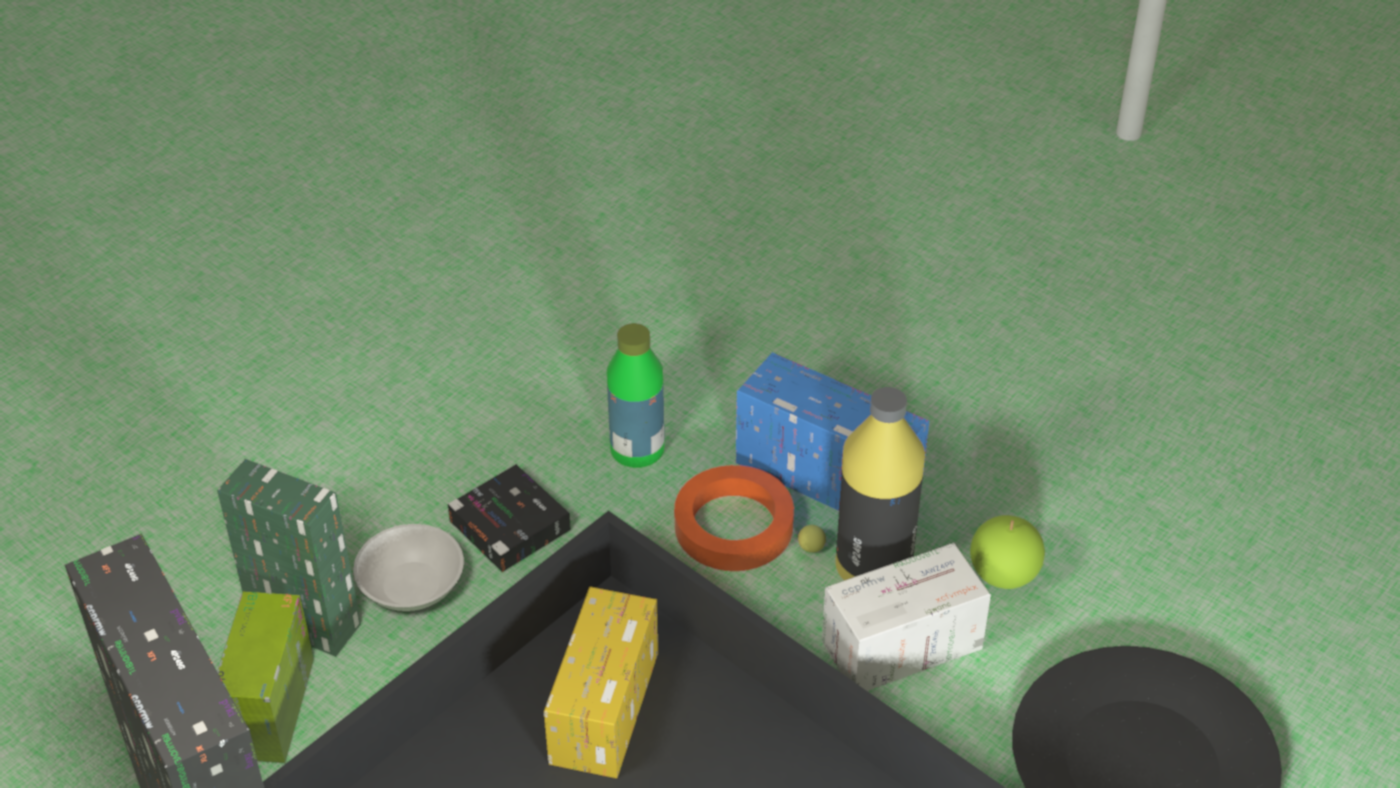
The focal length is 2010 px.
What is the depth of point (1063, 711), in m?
1.695
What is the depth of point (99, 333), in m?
2.043
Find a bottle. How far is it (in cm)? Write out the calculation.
Location: (879, 489)
Opposite edges: (841, 481), (921, 488)
Span in pixels = sqrt((921 - 841)**2 + (488 - 481)**2) = 80 px
Real span ~ 6.8 cm
Depth = focal length * real span / span in pixels = 2010 * 6.8 / 80 = 170.8 cm
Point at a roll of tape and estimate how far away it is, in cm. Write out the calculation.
Location: (726, 549)
Opposite edges: (674, 518), (792, 518)
Span in pixels = 792 - 674 = 118 px
Real span ~ 10.7 cm
Depth = focal length * real span / span in pixels = 2010 * 10.7 / 118 = 182.3 cm
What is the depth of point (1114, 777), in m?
1.654
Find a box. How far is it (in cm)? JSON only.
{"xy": [292, 548], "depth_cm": 166.1}
